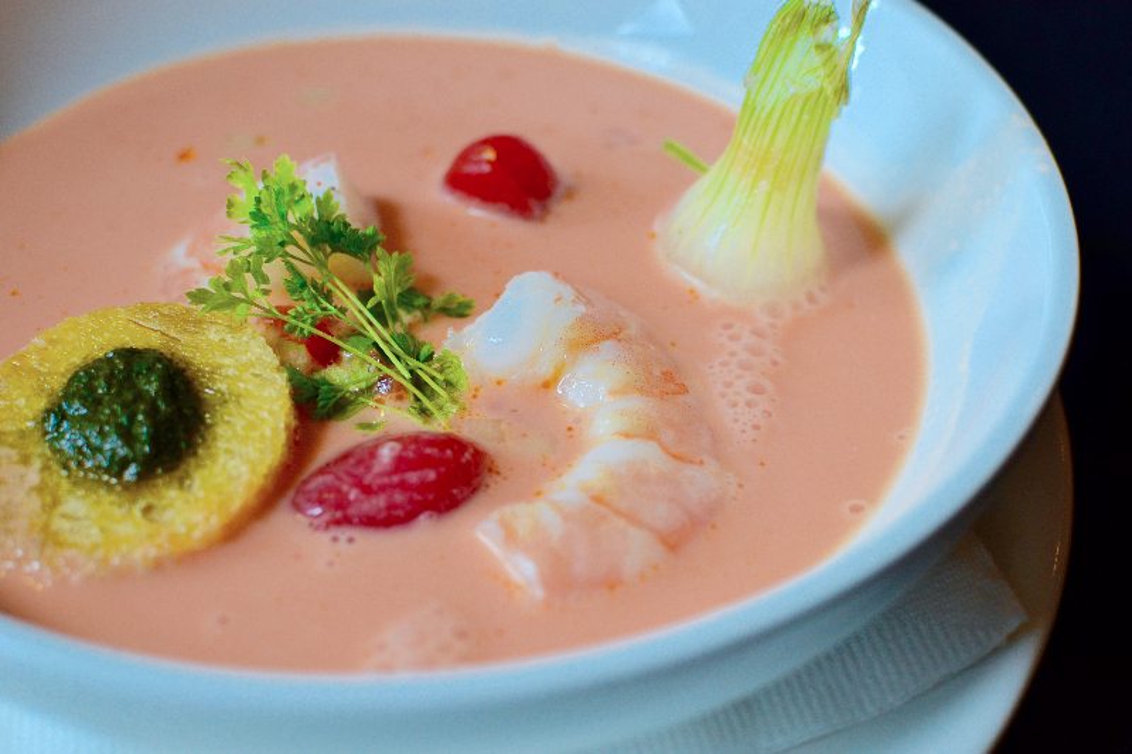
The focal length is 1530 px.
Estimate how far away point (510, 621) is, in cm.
23.1
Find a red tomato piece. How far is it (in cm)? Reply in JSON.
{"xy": [392, 481], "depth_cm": 24.2}
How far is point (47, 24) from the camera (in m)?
0.352
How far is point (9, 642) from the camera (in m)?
0.197
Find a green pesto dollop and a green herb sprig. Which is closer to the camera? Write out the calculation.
Green pesto dollop: pixel (125, 418), depth ≈ 23.5 cm
Green herb sprig: pixel (330, 297), depth ≈ 27.4 cm
Comparison: 23.5 < 27.4
Answer: green pesto dollop
